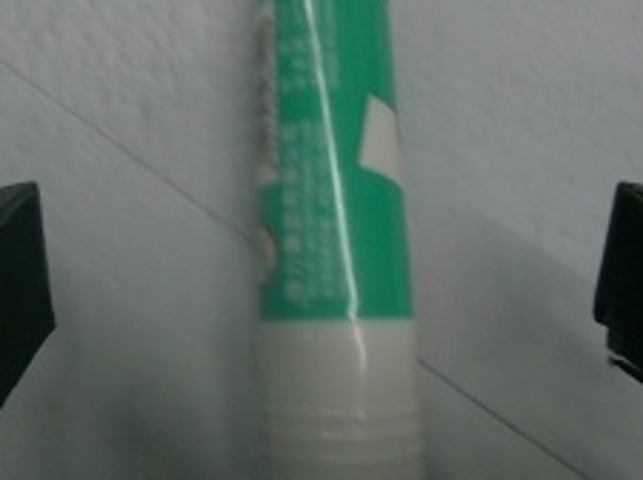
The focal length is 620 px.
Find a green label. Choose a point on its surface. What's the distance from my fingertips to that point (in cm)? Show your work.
Where the fingertips would meet: pixel (313, 209), depth: about 11.2 cm
Green label: pixel (330, 195), depth: about 9.6 cm
Forward = object depth - fingertip depth = 9.6 - 11.2 = -1.6 cm
Right of the fingertips: about 0.1 cm
Down from the fingertips: about -0.3 cm
Distance = sqrt(forward^2 + right^2 + down^2) = sqrt((-1.6)^2 + 0.1^2 + (-0.3)^2) = 1.6 cm
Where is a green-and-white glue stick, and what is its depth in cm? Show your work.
Location: (344, 461)
Edges: (262, 209), (402, 202)
Size in pixels = sqrt((402 - 262)^2 + (209 - 202)^2) = 140 px
Real size: about 2.2 cm
Depth = focal length * real size / size in pixels = 620 * 2.2 / 140 = 9.7 cm
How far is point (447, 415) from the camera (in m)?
0.113
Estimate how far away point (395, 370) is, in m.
0.095
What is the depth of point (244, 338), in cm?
11.9
